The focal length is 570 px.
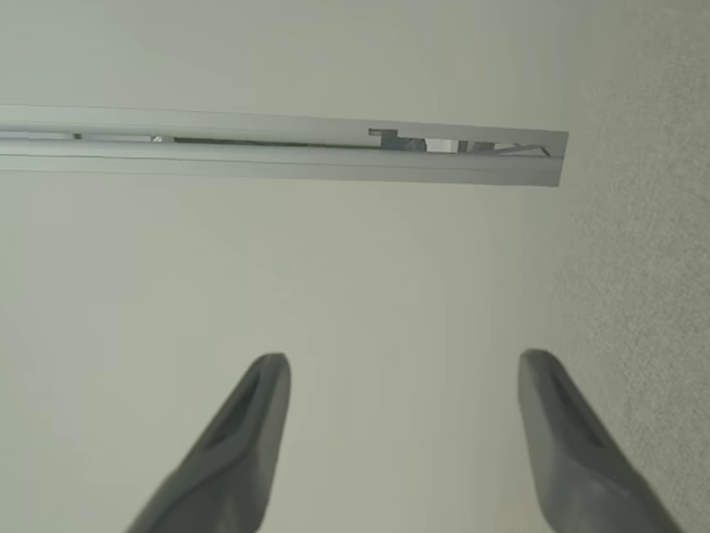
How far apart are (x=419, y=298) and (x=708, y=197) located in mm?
571

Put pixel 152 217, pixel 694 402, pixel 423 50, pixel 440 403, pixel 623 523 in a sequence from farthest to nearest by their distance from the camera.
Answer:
pixel 440 403 → pixel 152 217 → pixel 423 50 → pixel 694 402 → pixel 623 523

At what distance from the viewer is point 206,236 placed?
0.765 m

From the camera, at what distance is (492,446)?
2.808 feet

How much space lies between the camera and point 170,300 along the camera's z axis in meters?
0.796

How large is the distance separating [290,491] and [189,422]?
201mm

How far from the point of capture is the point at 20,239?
2.528ft

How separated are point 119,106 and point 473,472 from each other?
714 mm

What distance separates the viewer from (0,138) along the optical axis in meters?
0.725

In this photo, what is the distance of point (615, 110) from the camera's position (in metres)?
0.318

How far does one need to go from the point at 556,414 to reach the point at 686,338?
166 mm

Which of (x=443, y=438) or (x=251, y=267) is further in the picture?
(x=443, y=438)

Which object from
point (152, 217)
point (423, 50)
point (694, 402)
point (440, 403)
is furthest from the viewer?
point (440, 403)

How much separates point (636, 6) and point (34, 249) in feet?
2.451

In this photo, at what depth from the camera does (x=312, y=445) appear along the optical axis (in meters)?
0.881

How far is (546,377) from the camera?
0.317 feet

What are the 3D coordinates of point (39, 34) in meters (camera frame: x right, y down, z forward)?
(-0.353, -0.260, 0.687)

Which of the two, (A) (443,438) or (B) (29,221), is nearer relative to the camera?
(B) (29,221)

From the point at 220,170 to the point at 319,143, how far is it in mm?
128

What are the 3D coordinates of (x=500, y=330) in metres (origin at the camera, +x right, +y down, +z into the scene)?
(0.205, 0.089, 0.784)

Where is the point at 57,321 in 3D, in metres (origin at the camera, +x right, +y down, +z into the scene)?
(-0.409, 0.077, 0.811)

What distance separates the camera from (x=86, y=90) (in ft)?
2.323

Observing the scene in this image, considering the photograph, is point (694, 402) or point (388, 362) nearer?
point (694, 402)
